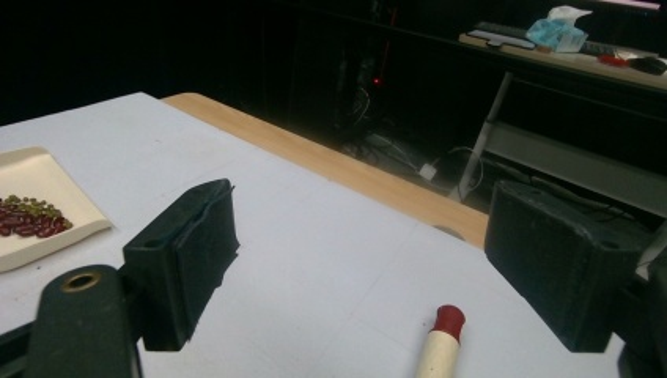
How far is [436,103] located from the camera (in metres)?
1.719

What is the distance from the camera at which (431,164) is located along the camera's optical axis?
1769 millimetres

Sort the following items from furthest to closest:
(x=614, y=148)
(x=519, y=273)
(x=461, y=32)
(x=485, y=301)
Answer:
1. (x=461, y=32)
2. (x=614, y=148)
3. (x=485, y=301)
4. (x=519, y=273)

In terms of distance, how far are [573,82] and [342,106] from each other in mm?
1139

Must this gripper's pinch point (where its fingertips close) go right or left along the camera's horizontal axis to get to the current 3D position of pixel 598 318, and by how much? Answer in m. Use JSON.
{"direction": "right", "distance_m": 0.044}

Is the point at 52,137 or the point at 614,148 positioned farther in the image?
the point at 614,148

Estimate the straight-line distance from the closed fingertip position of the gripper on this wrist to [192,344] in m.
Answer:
0.197

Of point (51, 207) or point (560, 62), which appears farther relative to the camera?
point (560, 62)

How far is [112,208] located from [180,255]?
33.7cm

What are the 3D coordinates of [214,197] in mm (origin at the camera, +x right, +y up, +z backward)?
(-30, -2, -88)

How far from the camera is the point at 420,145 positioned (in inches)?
74.01

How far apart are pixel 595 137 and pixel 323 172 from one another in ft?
4.501

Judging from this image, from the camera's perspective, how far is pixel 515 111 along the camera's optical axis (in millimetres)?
1439

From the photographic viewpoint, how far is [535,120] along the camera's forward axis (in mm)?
1417

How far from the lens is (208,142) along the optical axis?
18.53 inches

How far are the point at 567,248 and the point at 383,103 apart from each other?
6.615ft

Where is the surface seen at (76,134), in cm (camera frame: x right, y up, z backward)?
(-33.8, 7.1, -44.7)

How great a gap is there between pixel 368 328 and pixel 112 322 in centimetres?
24.1

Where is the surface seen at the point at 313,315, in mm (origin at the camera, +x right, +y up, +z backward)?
(-15, -101, -271)

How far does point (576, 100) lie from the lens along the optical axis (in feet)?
4.305

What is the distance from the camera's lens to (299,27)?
142.8 centimetres

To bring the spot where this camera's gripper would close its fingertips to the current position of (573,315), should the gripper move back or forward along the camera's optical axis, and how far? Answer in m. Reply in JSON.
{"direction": "back", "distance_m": 0.043}

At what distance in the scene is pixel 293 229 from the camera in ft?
1.151

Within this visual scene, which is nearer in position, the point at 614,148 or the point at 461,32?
the point at 614,148

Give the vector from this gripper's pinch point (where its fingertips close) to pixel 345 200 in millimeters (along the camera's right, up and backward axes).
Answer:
(6, -7, -286)

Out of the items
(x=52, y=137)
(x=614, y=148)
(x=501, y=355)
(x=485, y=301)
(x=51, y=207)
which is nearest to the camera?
(x=501, y=355)

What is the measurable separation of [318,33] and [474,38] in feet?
2.173
